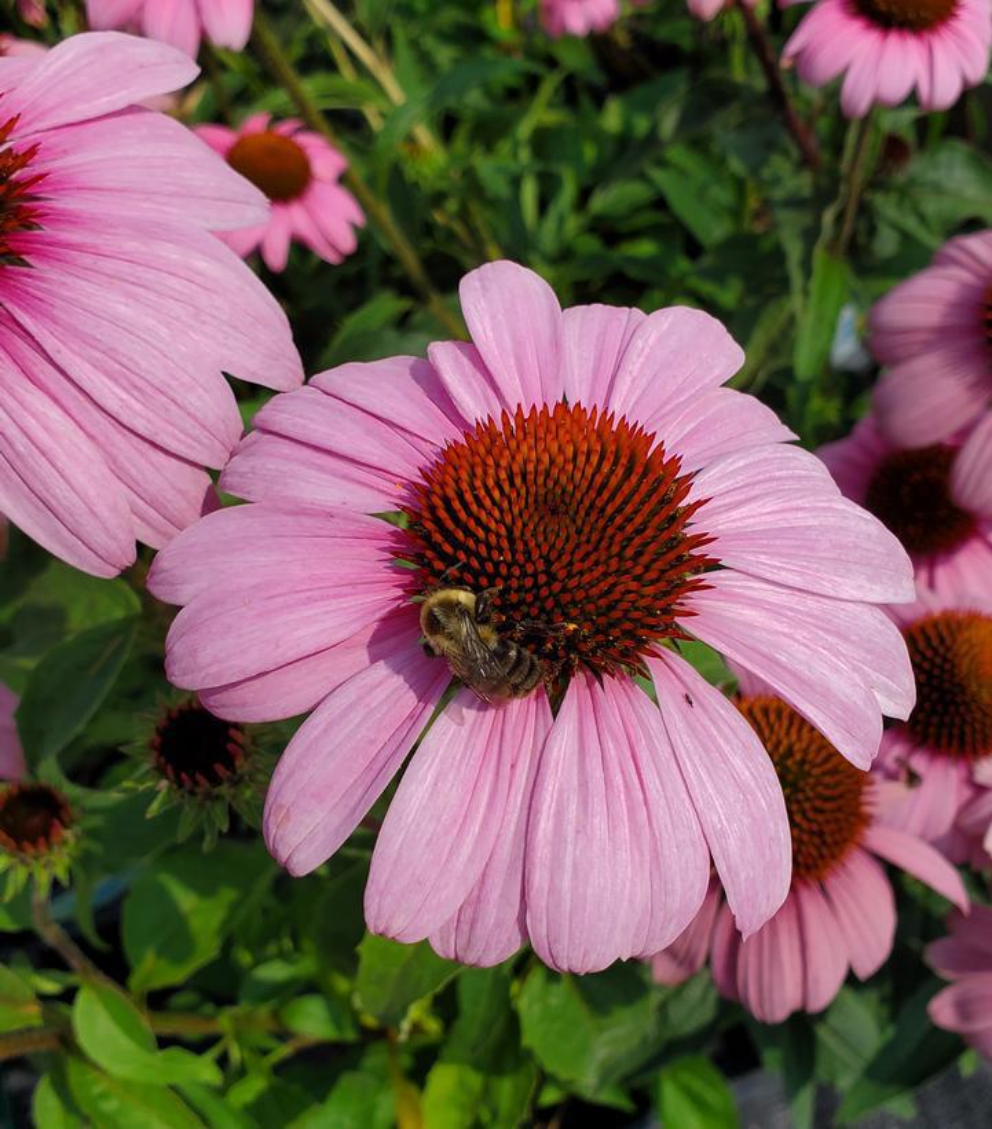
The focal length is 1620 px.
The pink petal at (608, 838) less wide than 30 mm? Yes.
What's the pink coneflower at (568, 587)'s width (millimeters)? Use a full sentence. The width of the pink coneflower at (568, 587) is 88 mm.
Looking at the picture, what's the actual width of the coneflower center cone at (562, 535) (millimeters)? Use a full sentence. The coneflower center cone at (562, 535) measures 34 mm across.
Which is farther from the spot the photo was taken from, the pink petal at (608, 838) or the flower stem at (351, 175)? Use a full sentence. Of the pink petal at (608, 838) and the flower stem at (351, 175), the more remote from the camera is the flower stem.
